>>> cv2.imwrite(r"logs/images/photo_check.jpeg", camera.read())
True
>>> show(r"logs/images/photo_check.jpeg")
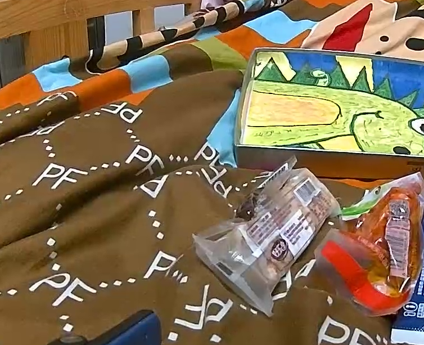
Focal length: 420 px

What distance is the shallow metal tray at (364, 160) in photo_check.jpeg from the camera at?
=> Depth: 38 cm.
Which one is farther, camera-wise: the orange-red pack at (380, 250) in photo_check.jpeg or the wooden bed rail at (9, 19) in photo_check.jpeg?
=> the wooden bed rail
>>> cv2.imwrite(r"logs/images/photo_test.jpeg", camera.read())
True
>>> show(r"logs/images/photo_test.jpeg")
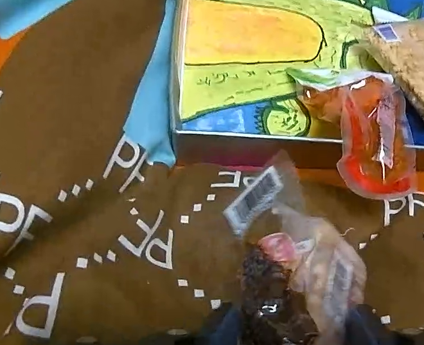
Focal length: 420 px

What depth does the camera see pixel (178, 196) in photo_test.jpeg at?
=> 22 cm or so.
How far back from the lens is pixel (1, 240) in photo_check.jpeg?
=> 24 cm from the camera.
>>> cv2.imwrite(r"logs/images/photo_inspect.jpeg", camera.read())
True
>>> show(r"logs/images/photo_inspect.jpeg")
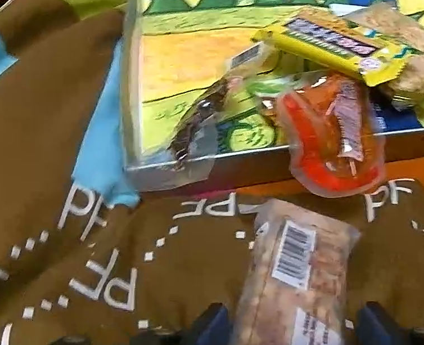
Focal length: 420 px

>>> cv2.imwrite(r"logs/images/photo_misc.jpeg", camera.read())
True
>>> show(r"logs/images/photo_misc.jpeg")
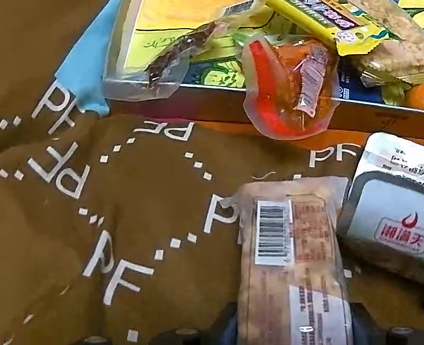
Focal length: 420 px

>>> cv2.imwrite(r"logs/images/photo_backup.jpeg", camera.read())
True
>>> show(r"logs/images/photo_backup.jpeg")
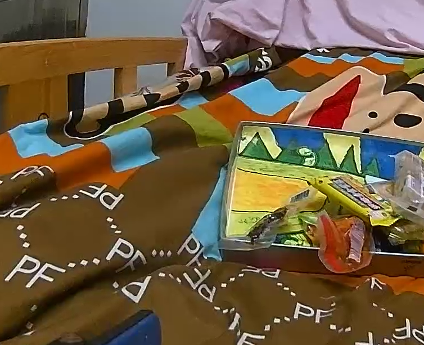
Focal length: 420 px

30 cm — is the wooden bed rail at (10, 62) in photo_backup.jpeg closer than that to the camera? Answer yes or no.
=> No
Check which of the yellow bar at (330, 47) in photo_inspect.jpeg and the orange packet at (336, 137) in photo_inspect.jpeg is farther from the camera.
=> Farther: the yellow bar
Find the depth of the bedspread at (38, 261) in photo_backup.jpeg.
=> Looks like 26 cm.
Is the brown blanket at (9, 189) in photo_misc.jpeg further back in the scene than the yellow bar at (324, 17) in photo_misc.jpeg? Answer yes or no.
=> No
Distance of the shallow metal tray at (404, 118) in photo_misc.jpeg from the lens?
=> Looks like 25 cm.
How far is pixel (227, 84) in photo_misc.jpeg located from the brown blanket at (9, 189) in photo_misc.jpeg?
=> Estimated: 16 cm.
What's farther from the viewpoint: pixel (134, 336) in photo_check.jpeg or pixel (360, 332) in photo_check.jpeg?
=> Pixel (360, 332) in photo_check.jpeg is further.
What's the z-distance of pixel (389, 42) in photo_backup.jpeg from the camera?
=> Maybe 76 cm.
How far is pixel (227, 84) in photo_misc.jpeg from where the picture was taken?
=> Roughly 28 cm from the viewpoint.
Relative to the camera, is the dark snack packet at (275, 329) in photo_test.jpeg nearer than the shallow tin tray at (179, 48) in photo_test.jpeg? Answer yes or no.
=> Yes
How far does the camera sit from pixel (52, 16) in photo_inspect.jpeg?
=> 30 cm or so.
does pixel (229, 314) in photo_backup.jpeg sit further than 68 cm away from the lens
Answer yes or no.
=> No
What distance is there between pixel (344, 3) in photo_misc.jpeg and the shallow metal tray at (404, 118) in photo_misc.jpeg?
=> It's about 10 cm.
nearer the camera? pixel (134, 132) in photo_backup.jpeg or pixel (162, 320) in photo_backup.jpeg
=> Pretty sure it's pixel (162, 320) in photo_backup.jpeg.
